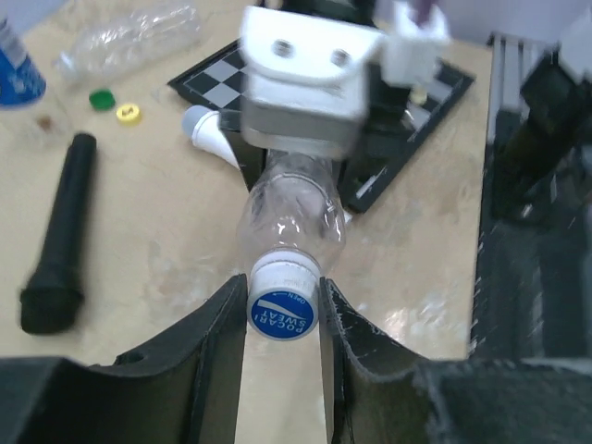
Prompt: How would the fingertips need to move, in m along the camera axes x right, y up, z backward, to reach the bottle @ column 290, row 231? Give x, y, z.
Response: 0.003, 0.021, -0.020

